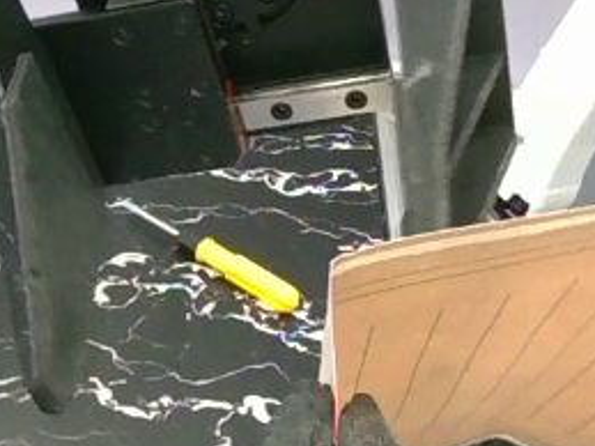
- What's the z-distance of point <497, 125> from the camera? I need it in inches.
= 9.6
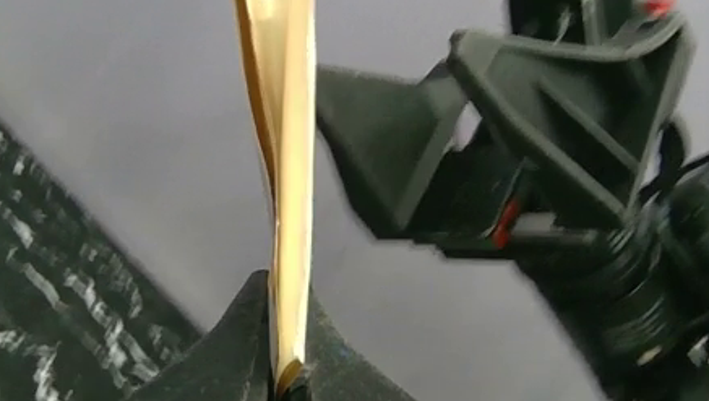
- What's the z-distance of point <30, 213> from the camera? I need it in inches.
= 28.9
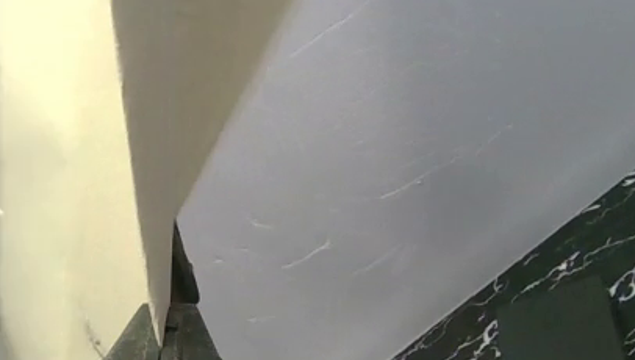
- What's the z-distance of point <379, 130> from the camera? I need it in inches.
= 29.3
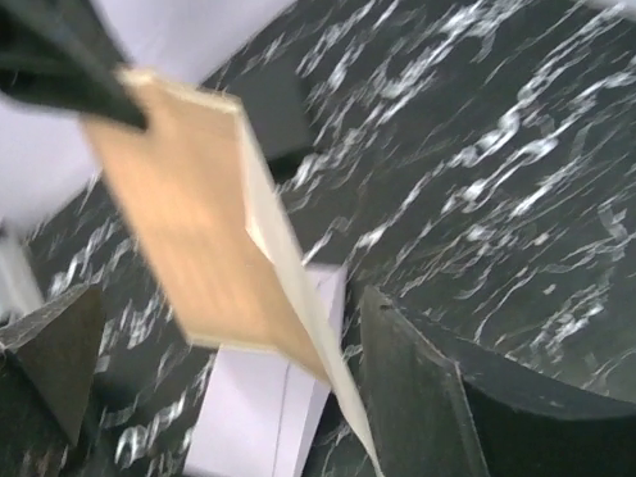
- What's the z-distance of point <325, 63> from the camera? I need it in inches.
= 28.5
